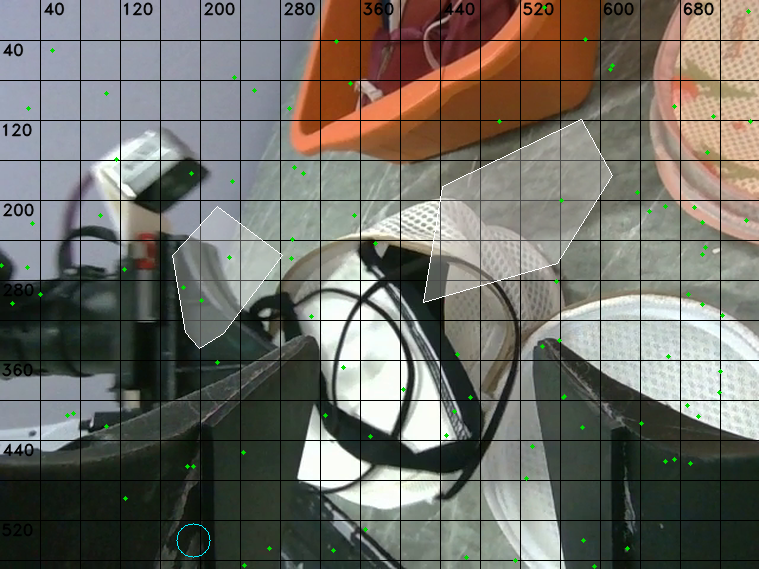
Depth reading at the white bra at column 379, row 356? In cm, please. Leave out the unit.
28.3
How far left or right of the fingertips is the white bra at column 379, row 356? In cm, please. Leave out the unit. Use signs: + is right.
-3.1
